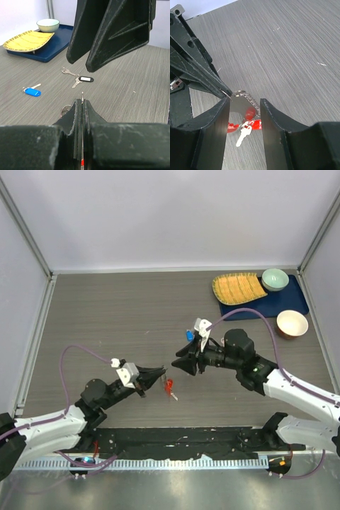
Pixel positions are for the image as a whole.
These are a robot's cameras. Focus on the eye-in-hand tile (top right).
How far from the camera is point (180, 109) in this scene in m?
0.37

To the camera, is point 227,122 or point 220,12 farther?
point 220,12

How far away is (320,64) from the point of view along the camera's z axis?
1.248ft

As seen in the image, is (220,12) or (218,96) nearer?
(218,96)

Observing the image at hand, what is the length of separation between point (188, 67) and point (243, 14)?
438 millimetres

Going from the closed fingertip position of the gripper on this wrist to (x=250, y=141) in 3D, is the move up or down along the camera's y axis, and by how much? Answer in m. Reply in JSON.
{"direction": "down", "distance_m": 0.110}

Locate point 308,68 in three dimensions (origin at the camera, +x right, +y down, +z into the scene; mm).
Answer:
(143, -43, 380)

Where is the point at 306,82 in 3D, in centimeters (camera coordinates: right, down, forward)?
(13.1, -0.6, 36.2)

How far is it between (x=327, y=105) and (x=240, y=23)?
0.39 meters

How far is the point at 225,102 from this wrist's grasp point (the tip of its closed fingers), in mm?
28

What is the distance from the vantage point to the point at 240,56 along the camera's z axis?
432 mm

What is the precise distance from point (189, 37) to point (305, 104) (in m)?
0.28

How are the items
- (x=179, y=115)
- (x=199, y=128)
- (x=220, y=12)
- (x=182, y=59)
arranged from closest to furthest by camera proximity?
(x=199, y=128) → (x=182, y=59) → (x=179, y=115) → (x=220, y=12)

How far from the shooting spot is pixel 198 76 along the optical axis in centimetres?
17.3

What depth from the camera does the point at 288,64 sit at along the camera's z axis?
0.40 meters

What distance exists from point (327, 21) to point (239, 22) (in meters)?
0.30

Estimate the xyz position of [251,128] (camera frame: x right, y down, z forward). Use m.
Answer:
(-0.008, 0.098, 0.316)

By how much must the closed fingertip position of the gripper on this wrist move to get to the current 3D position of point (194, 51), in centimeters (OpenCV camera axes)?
(-6.5, -6.0, 2.2)

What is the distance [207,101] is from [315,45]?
13.76 inches

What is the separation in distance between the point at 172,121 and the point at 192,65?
0.863ft

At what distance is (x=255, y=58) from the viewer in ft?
1.38

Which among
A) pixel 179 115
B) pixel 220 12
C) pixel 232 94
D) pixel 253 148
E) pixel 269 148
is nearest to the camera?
pixel 269 148

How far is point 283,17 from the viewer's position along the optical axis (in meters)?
0.49

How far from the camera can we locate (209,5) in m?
0.60

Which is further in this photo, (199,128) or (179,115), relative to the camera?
(179,115)

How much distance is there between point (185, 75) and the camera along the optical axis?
0.637 ft

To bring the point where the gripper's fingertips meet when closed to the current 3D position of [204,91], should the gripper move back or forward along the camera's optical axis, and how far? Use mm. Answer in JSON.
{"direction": "forward", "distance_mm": 56}
